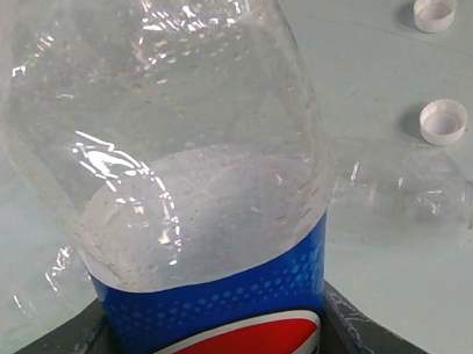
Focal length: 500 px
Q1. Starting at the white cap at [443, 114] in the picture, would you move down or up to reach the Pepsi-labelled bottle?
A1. down

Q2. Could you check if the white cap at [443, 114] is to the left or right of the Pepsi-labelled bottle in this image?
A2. right

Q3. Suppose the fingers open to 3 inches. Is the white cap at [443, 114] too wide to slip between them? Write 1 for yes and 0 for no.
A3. 0

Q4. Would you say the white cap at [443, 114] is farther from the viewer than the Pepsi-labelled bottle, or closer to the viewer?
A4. farther

